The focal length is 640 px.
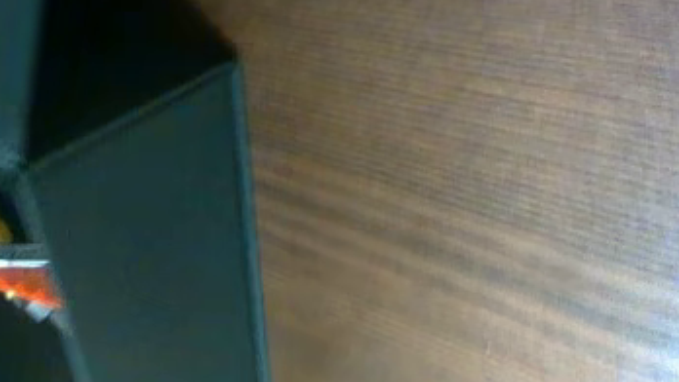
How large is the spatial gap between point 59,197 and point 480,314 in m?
0.12

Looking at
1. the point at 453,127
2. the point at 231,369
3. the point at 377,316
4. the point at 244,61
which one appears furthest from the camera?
the point at 231,369

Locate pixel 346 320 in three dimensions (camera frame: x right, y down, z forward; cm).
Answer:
(0.1, 4.6, 22.5)

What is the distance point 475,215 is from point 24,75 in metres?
0.12

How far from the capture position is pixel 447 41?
16.0 centimetres

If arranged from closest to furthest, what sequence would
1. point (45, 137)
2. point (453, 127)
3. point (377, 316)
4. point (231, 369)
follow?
point (45, 137)
point (453, 127)
point (377, 316)
point (231, 369)

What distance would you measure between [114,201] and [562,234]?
115mm

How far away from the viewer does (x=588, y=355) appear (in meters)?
0.18

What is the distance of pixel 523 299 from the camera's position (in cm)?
18.6

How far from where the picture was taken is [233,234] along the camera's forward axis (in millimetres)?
217

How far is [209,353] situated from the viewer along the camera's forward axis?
0.22 metres

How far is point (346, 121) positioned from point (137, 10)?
0.254 ft

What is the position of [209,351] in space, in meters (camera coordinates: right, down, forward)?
(-0.046, 0.057, 0.220)

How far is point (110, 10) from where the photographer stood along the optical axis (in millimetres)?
197

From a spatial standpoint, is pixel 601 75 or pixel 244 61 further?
pixel 244 61

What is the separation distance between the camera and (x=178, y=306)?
0.643 feet

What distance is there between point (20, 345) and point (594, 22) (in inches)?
11.80

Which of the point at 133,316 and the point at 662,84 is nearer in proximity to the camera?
the point at 662,84

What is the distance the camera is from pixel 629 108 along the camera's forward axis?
0.490 feet

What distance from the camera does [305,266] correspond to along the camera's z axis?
0.22 metres

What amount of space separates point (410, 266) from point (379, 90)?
0.185 feet

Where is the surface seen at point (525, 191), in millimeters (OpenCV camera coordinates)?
(46, 0, 170)

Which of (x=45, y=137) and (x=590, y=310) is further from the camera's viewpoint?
(x=590, y=310)
